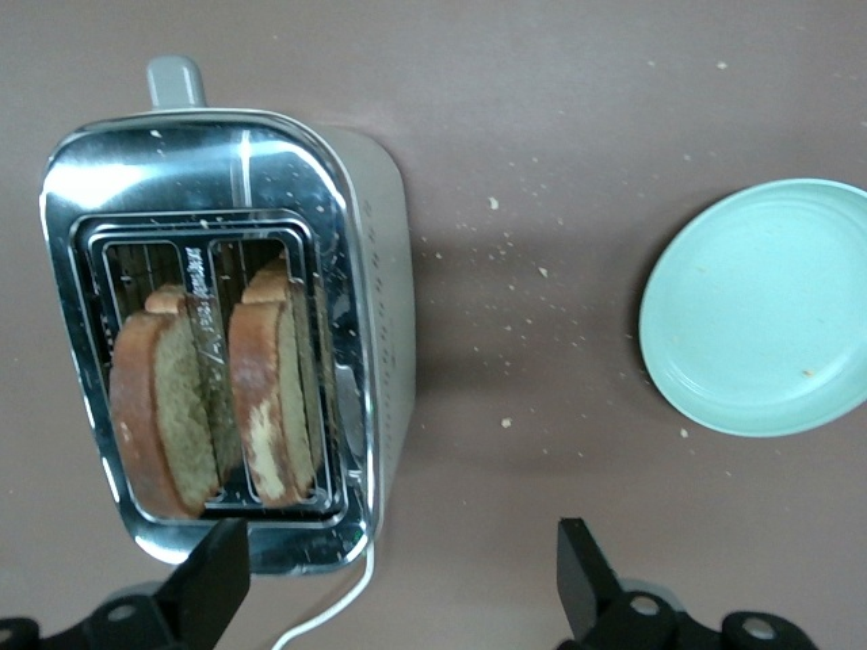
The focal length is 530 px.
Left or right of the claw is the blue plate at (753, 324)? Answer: I'd say right.
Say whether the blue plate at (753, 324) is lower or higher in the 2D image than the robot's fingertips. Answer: In the 2D image, the blue plate at (753, 324) appears higher than the robot's fingertips.
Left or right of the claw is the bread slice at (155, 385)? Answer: I'd say left.
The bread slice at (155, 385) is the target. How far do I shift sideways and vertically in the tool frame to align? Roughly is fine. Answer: You'd move 11 centimeters left and 3 centimeters up.
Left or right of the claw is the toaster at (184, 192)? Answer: I'd say left.
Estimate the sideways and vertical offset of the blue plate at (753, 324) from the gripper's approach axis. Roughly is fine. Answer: The gripper should go 26 centimeters right and 5 centimeters up.
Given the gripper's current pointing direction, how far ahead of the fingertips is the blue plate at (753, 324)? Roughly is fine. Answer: 25 centimeters forward.
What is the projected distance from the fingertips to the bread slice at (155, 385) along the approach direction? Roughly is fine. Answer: Roughly 6 centimeters ahead of the tips.
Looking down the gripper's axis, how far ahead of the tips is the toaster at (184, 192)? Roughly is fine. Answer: Approx. 8 centimeters.
